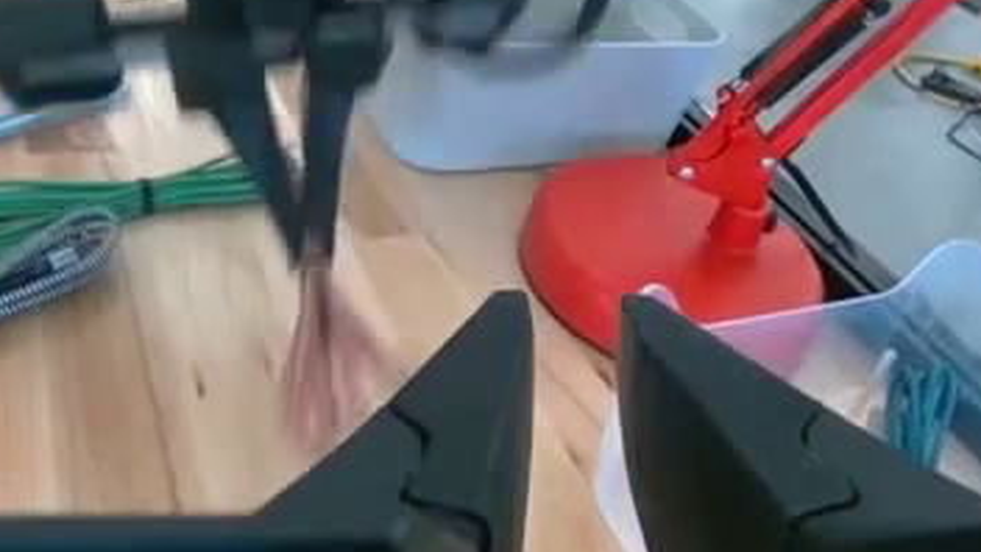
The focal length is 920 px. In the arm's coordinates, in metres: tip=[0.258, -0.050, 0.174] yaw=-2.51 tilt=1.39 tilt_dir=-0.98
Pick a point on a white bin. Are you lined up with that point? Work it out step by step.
White bin: pixel (466, 115)
Going straight down, the gripper lands: below the picture
Error right in the picture ≈ 0.009 m
Error up in the picture ≈ 0.326 m
Picture right, in the arm's axes = (cos(yaw), sin(yaw)) = (cos(-2.51), sin(-2.51)) = (-0.807, -0.590)
Picture up, in the arm's axes = (-sin(yaw), cos(yaw)) = (0.590, -0.807)
Move = error right * picture right + error up * picture up = 0.009 * (-0.807, -0.590) + 0.326 * (0.590, -0.807) = (0.185, -0.268) m
New position = tip + move = (0.258, -0.050) + (0.185, -0.268) = (0.443, -0.318) m
Distance to move = sqrt(0.185^2 + (-0.268)^2) = 0.326 m
Lined up (within 0.02 m)? 0.326 >= 0.02, so no
